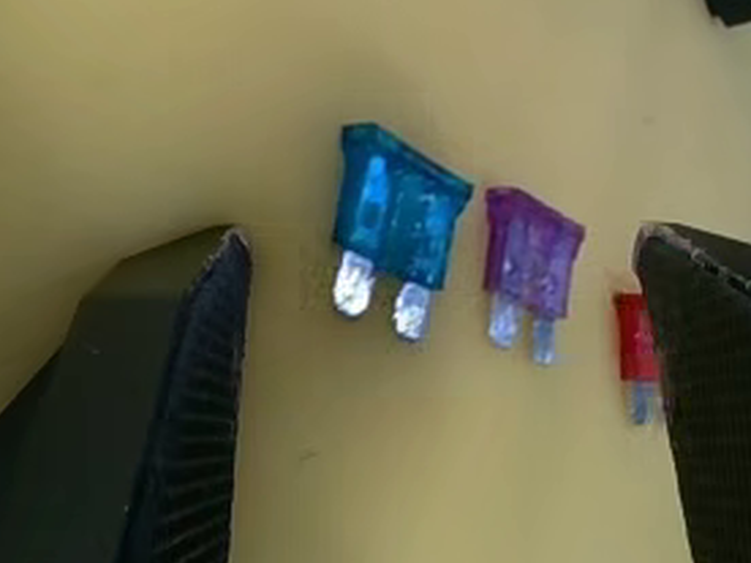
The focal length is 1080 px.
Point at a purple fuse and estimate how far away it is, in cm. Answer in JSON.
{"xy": [534, 240], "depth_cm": 13.1}
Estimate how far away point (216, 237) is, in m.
0.089
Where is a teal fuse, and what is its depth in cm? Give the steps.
Pixel: (401, 205)
Opposite edges: (360, 313), (410, 149)
Apparent size = sqrt((410 - 360)**2 + (313 - 149)**2) = 171 px
Actual size ~ 1.8 cm
Distance from the camera = focal length * actual size / apparent size = 1080 * 1.8 / 171 = 11.4 cm
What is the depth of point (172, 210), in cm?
9.1
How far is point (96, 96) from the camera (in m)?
0.087
